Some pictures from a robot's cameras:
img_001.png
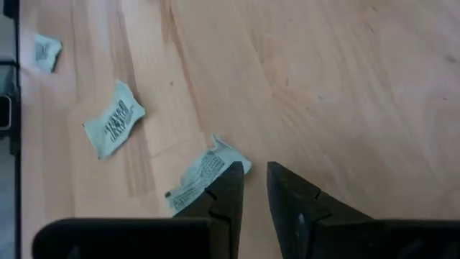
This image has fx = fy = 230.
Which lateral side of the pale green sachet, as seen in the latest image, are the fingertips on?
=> right
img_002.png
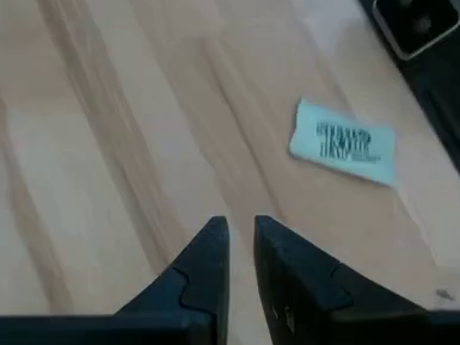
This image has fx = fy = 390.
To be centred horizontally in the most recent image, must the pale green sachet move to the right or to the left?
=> left
